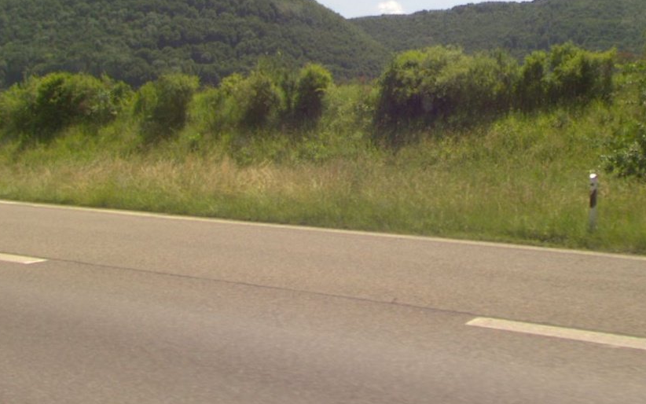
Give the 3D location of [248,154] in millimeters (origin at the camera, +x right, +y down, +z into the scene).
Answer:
(-3263, -2039, 34249)

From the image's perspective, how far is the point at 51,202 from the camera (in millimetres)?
19645

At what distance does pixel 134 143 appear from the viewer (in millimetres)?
38581

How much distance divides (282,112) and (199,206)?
63.3 ft

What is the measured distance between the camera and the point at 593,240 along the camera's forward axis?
1143 cm

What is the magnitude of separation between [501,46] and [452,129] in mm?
3725

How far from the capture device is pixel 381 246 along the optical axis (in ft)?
37.5

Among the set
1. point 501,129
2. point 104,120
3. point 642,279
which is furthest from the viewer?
point 104,120

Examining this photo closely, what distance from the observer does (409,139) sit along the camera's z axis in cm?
3081

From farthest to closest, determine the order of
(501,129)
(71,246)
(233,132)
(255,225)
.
(233,132) → (501,129) → (255,225) → (71,246)

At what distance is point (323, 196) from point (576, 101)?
56.6ft

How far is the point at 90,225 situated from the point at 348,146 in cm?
1857

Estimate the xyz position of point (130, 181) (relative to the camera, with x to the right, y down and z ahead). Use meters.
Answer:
(-4.66, -0.50, 19.05)

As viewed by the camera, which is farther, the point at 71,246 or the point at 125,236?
the point at 125,236

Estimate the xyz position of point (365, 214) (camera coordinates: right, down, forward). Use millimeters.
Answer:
(775, 216, 13969)

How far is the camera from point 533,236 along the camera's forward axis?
39.5ft

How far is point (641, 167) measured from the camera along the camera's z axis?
1949 centimetres

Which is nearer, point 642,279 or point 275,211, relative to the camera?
point 642,279

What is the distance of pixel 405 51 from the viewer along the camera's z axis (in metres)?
32.5

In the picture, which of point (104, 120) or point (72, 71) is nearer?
point (104, 120)

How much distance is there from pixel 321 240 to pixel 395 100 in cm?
2100

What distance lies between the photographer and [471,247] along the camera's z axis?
446 inches

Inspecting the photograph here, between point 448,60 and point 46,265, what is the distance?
25.0 m
